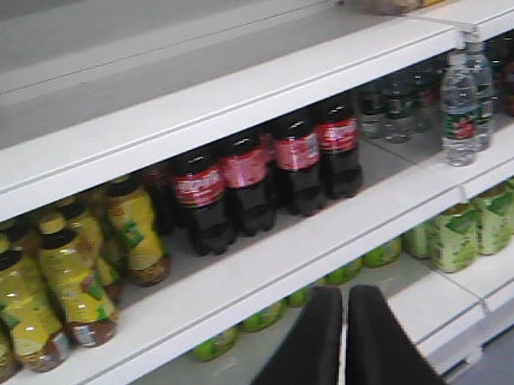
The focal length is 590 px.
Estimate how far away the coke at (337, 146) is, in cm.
110.0
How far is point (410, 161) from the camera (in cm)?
121.0
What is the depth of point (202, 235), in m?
0.984
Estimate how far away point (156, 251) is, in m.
0.946
